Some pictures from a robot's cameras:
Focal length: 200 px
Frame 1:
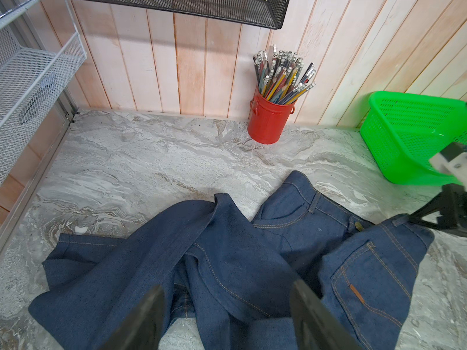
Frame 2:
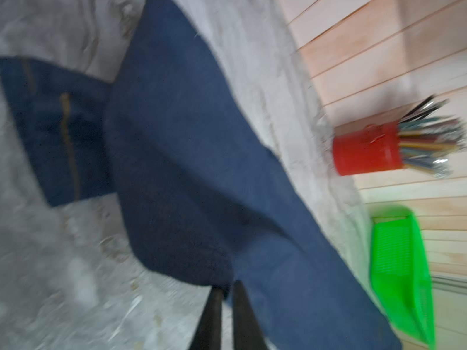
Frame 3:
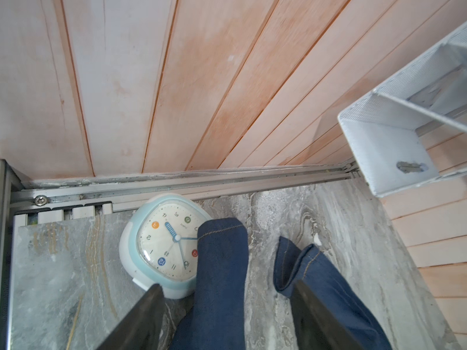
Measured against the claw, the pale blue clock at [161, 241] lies left.
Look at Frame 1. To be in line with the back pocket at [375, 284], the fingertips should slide 263 mm to the right.
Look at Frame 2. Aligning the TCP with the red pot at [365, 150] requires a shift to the right.
